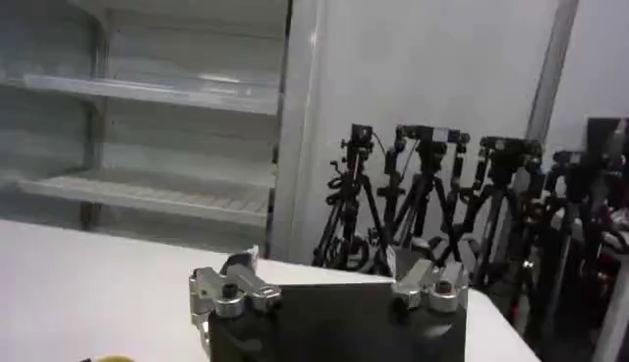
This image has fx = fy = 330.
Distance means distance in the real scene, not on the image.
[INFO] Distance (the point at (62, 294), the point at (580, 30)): 2.0 m
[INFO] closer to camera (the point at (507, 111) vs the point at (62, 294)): the point at (62, 294)
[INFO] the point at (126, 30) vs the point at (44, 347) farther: the point at (126, 30)
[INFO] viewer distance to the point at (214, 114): 1.4 m
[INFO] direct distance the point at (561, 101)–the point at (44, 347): 1.9 m
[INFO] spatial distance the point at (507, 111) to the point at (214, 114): 1.3 m
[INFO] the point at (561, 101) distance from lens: 1.5 m
